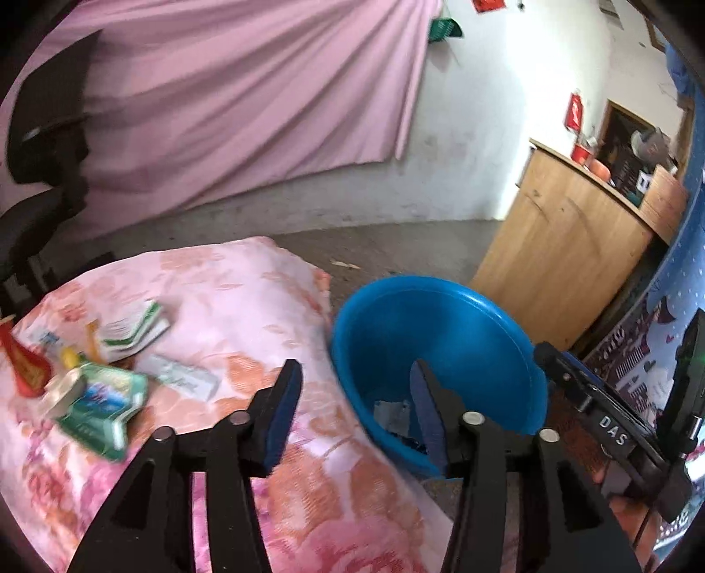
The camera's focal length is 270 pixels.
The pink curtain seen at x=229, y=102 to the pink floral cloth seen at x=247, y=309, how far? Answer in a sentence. Measured point to point, the pink curtain seen at x=229, y=102 and the pink floral cloth seen at x=247, y=309 are 83.7 cm apart.
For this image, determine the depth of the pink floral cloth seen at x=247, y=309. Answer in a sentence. Judging by eye, the pink floral cloth seen at x=247, y=309 is 22.3 cm from the camera.
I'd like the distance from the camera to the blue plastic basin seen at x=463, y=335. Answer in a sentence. The camera is separated from the blue plastic basin seen at x=463, y=335 by 38.2 cm.
